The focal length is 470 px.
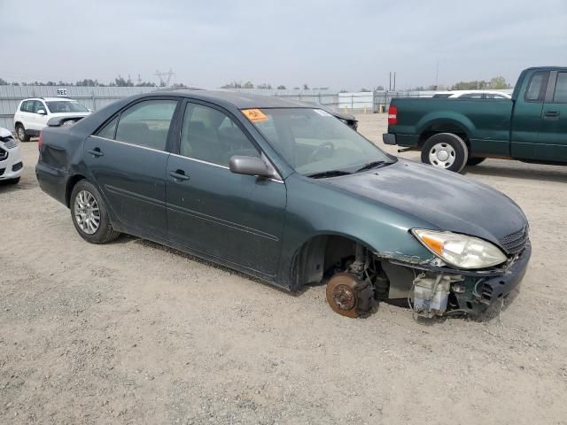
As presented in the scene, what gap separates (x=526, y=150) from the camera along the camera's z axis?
7.98m

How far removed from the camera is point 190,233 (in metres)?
3.94

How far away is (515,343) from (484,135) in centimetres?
599

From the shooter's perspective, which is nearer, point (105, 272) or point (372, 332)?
point (372, 332)

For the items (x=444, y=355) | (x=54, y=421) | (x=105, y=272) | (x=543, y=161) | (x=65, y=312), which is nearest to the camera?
(x=54, y=421)

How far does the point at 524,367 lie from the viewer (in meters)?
2.84

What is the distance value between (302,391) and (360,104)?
4076 centimetres

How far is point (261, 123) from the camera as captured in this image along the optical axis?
3756mm

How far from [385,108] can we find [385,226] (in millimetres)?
39708

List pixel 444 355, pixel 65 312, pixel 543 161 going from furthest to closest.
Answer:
pixel 543 161, pixel 65 312, pixel 444 355

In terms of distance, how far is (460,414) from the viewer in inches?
96.7

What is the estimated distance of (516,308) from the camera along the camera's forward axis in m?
3.55

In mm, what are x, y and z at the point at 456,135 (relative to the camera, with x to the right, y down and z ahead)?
(3153, -1395, 8609)

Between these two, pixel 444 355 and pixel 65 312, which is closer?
pixel 444 355

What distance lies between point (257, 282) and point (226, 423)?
1.68m

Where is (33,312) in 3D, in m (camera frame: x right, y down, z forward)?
(-1.87, 0.75, 3.53)

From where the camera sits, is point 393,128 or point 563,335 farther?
point 393,128

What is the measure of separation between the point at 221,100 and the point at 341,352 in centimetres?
223

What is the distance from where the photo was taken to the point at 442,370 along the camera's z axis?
9.25 feet

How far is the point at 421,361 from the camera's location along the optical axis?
291 centimetres

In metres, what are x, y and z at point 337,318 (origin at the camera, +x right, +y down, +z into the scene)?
(0.39, 0.77, 3.42)

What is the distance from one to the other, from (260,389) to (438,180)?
2.23 meters
